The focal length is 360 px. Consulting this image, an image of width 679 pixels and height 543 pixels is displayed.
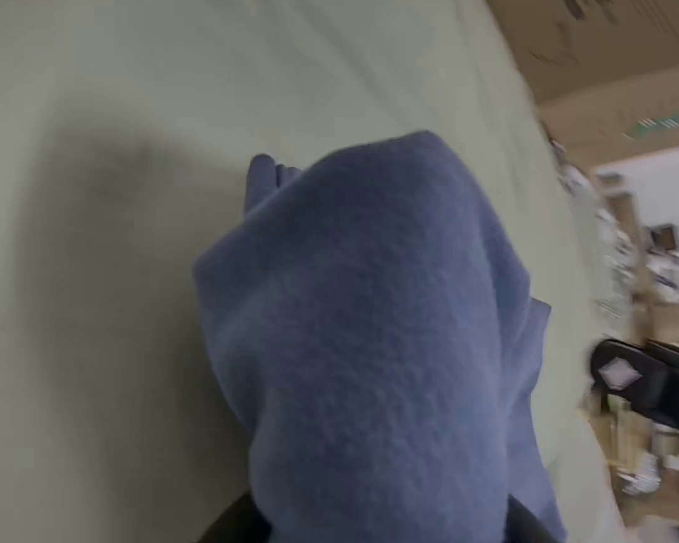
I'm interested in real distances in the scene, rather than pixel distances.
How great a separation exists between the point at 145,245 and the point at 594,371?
0.27m

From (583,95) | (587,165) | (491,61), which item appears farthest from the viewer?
(587,165)

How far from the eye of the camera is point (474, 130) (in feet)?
0.95

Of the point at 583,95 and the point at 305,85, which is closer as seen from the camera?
the point at 305,85

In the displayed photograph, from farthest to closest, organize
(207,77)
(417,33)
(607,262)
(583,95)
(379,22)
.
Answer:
(607,262)
(583,95)
(417,33)
(379,22)
(207,77)

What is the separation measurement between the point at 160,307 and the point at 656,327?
8.470ft

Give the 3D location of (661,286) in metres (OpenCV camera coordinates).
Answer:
(2.212, 0.040, 1.792)

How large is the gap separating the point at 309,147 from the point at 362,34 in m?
0.11

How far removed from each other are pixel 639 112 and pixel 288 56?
966 mm

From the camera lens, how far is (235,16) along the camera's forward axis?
123 millimetres

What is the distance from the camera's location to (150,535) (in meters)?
0.07

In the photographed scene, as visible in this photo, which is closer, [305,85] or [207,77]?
[207,77]

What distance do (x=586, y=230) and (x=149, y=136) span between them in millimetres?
944

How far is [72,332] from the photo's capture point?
0.07m

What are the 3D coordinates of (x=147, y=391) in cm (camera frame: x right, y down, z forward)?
(-5.2, 3.0, 8.3)

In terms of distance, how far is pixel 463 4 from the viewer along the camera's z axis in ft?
1.43

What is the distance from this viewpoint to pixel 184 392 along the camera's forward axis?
0.295 feet

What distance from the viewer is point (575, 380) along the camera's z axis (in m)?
0.43

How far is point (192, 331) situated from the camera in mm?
96

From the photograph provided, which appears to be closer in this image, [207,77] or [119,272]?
[119,272]

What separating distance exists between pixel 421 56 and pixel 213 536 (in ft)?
1.00

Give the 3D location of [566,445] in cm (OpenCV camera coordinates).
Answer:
(29.8, 22.6, 36.7)

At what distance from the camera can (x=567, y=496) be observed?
12.78 inches
